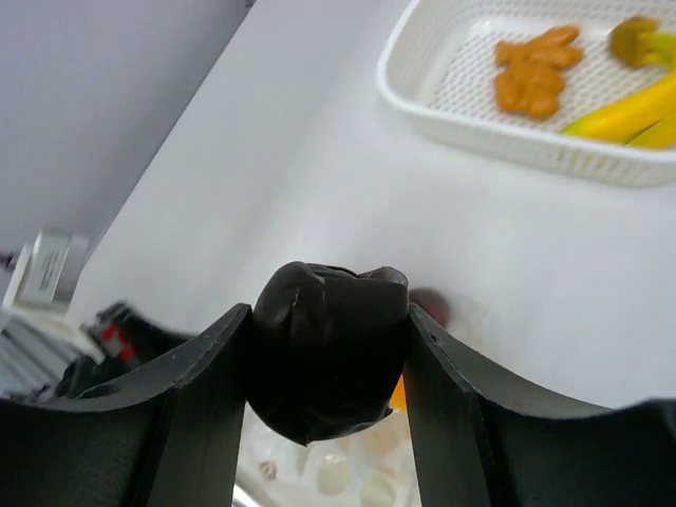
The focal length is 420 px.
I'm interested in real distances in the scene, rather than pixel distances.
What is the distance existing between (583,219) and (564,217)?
1.7cm

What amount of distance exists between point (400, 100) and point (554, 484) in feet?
1.46

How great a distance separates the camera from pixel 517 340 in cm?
39.6

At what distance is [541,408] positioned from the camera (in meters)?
0.06

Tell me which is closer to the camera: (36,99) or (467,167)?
(467,167)

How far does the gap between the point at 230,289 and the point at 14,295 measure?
340 millimetres

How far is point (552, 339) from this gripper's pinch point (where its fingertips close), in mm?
319

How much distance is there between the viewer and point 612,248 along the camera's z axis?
1.302 ft

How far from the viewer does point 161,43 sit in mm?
712

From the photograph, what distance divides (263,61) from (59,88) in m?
0.31

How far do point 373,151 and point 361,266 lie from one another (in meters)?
0.16

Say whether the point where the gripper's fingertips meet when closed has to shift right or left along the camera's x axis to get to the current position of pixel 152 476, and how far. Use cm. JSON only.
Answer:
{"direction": "left", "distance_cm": 2.5}

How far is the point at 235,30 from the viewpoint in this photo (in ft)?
2.62

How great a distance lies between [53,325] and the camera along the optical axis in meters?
0.21

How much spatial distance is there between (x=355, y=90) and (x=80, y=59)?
1.380 ft

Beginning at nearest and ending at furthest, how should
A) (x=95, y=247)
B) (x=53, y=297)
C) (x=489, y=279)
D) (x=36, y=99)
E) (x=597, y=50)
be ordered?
(x=53, y=297) → (x=489, y=279) → (x=597, y=50) → (x=36, y=99) → (x=95, y=247)

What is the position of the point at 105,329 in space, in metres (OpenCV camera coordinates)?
(-0.131, 0.040, 0.231)

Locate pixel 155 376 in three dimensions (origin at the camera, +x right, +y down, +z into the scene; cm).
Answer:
(-3.6, 2.4, 8.2)

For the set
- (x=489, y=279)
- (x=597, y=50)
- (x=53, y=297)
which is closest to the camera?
(x=53, y=297)

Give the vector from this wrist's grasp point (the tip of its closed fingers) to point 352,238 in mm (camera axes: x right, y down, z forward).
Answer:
(21, -43, 353)

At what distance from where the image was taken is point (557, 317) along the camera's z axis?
0.39 meters

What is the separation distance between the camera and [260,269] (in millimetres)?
532

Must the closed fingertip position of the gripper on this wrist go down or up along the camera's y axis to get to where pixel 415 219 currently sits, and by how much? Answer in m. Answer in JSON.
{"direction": "up", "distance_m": 0.064}

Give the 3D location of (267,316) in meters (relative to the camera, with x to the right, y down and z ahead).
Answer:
(-0.020, 0.017, 0.119)

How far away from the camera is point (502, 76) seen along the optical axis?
0.49m

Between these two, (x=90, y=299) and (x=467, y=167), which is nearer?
(x=467, y=167)

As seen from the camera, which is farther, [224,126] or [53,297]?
[224,126]
